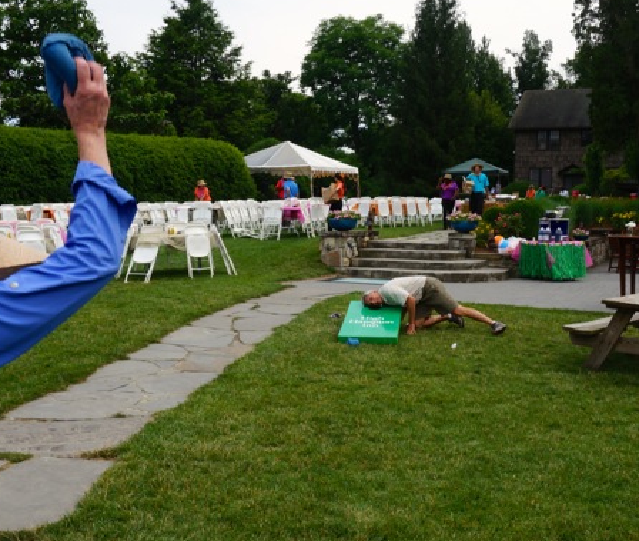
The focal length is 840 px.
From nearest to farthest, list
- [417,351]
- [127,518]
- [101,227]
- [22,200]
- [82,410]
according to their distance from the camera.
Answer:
[101,227] → [127,518] → [82,410] → [417,351] → [22,200]

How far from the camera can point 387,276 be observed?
14.5 m

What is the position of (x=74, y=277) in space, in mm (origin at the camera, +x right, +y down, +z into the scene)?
(-436, 13, 1497)

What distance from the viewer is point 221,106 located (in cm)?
4611

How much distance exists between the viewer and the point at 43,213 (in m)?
16.9

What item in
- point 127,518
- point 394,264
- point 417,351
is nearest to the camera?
point 127,518

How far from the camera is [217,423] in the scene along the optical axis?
547 cm

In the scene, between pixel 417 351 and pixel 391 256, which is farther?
pixel 391 256

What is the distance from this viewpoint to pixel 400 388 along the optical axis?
21.1 ft

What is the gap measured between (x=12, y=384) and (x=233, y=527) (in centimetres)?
331

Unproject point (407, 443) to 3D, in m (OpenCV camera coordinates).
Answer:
(0.53, 1.05, 5.08)

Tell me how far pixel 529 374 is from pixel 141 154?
1926cm

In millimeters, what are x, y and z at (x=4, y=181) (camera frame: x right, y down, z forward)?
(-7552, -2121, 20236)

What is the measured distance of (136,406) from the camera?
19.5 feet

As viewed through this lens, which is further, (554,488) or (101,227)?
(554,488)

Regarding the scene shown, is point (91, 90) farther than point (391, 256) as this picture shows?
No

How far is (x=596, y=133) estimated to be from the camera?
2657cm

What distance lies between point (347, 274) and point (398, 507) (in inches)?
422

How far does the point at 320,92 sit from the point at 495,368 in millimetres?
51246

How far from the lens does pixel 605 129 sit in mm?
25980

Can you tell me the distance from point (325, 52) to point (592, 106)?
33.2m

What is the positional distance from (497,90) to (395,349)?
6294 centimetres

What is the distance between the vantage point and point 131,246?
14888 millimetres
